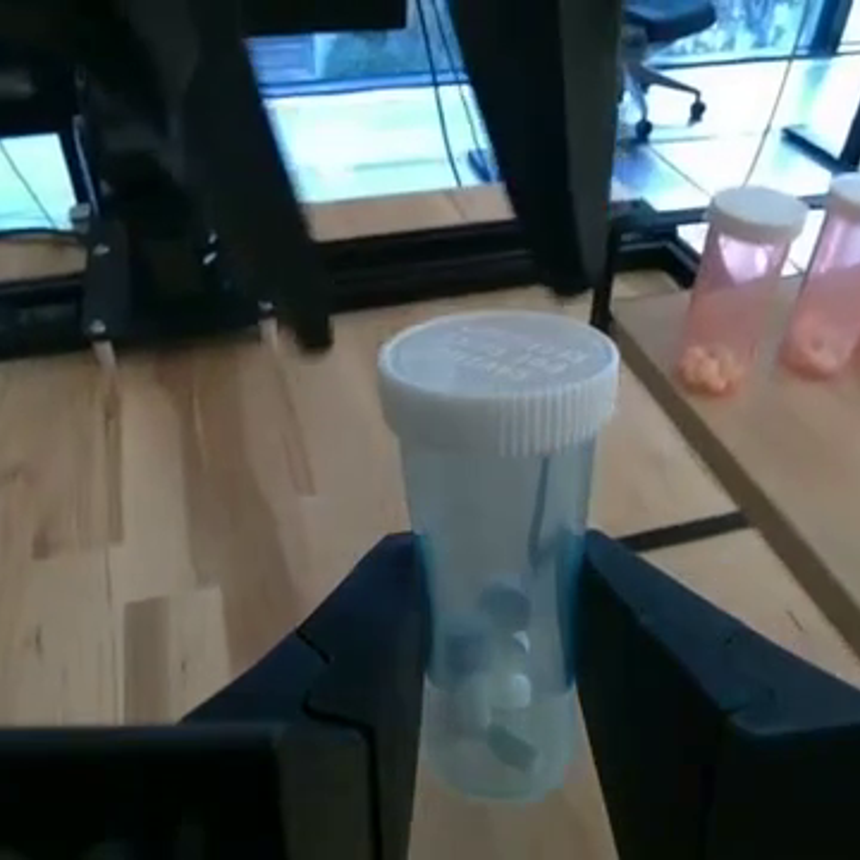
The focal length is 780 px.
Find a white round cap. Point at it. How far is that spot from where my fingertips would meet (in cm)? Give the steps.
Where the fingertips would meet: at (502, 562), depth ≈ 10.9 cm
White round cap: at (498, 378), depth ≈ 8.4 cm
Forward = object depth − fingertip depth = 8.4 − 10.9 = -2.5 cm
Right of the fingertips ≈ -0.3 cm
Down from the fingertips ≈ -2.4 cm
Distance = √(forward² + right² + down²) = √((-2.5)² + (-0.3)² + (-2.4)²) = 3.5 cm
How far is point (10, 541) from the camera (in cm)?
39.0
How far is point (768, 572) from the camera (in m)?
0.385
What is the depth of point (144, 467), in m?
0.434
